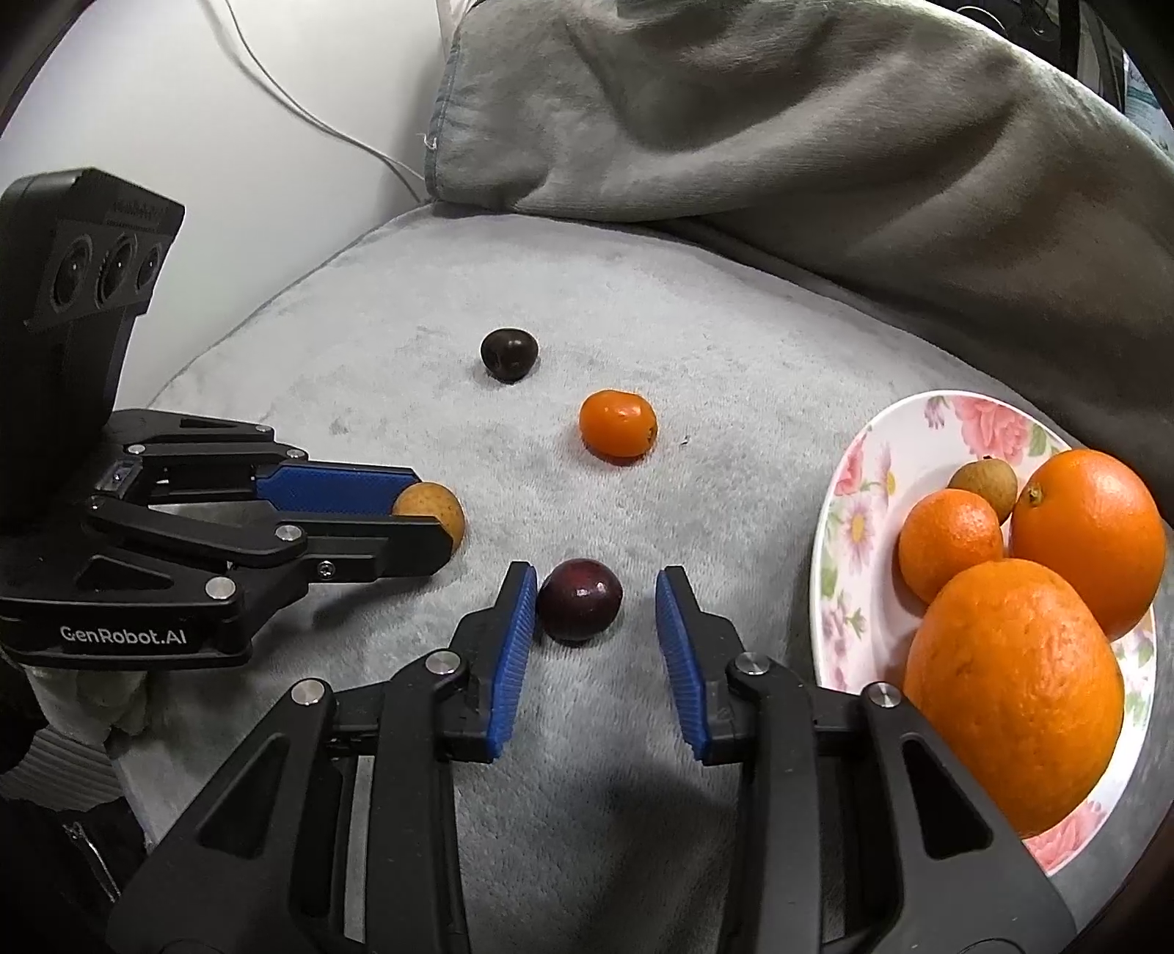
Q1. If this photo were printed and then turned round through a full circle, which side would the small orange fruit at pixel column 952, row 531 be on, left or right?
A1. right

Q2. Picture this frame reflected across its horizontal center line. On which side of the small orange fruit at pixel column 952, row 531, right or left, does the dark plum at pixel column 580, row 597 land?
A2. left

